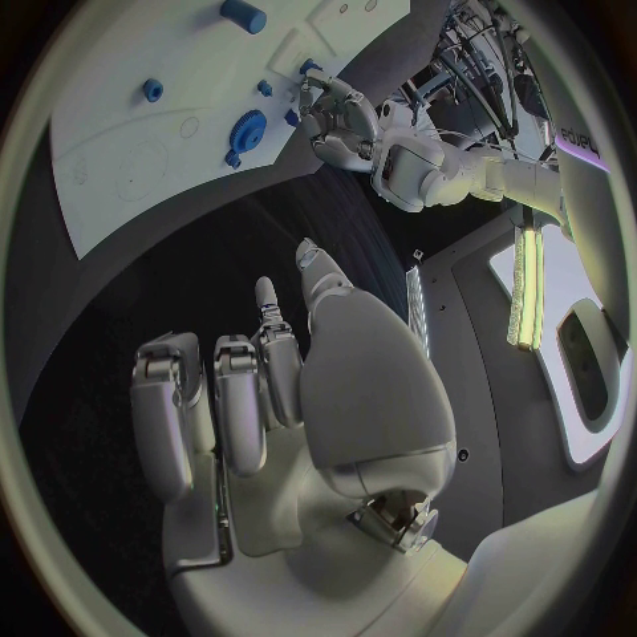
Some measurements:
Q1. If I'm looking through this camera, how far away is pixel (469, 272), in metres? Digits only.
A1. 1.701

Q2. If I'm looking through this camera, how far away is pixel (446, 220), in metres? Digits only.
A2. 2.100

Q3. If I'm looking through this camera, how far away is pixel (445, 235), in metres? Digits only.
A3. 2.213

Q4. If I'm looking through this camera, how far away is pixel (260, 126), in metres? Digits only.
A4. 0.200

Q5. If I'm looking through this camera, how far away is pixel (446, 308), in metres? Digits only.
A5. 1.716

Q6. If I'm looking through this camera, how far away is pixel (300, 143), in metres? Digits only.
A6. 0.392

